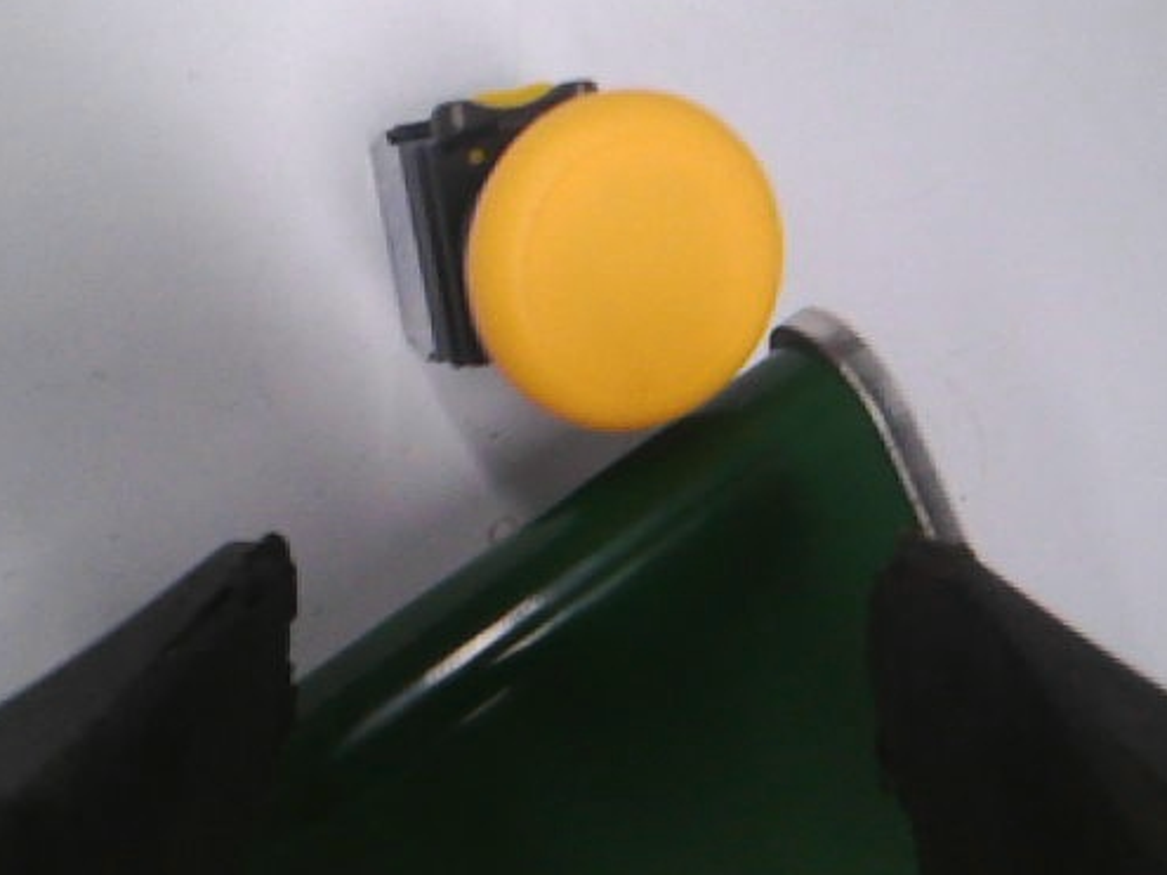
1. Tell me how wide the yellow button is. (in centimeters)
3.8 cm
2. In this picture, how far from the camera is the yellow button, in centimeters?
13.2 cm
